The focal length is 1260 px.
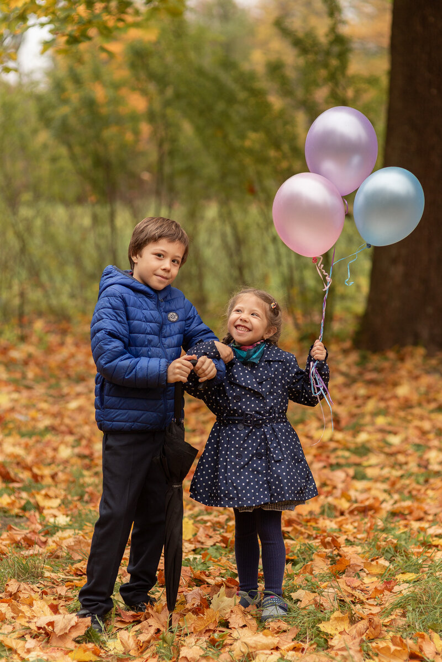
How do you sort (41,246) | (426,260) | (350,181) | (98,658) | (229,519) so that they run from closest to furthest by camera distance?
(98,658)
(350,181)
(229,519)
(426,260)
(41,246)

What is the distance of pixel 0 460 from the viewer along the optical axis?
10031 mm

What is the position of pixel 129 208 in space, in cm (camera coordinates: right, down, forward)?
(-162, -218, 2222)

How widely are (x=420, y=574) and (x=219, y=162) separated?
43.6 ft

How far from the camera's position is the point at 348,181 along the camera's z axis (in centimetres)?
616

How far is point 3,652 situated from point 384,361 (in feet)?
34.0

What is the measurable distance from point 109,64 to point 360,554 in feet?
48.7

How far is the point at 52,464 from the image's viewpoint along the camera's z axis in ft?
33.8

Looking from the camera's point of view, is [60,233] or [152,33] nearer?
[152,33]

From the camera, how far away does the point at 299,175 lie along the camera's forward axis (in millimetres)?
5949

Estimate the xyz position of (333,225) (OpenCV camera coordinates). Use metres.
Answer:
(0.52, -0.49, 5.82)

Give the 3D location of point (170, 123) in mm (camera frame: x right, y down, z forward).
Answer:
(-789, -3246, 19594)

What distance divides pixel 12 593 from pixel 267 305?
71.0 inches

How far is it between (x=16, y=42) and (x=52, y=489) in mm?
8495

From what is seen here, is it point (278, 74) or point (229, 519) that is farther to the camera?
point (278, 74)

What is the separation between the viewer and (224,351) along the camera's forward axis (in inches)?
220

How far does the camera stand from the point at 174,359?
18.3ft

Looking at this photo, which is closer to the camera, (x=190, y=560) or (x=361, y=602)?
(x=361, y=602)

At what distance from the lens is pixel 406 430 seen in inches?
454

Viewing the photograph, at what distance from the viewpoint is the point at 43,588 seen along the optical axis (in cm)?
608

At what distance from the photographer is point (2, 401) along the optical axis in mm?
13461

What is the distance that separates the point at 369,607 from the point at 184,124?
17187 millimetres

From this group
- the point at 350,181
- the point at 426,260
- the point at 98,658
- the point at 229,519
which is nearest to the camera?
the point at 98,658
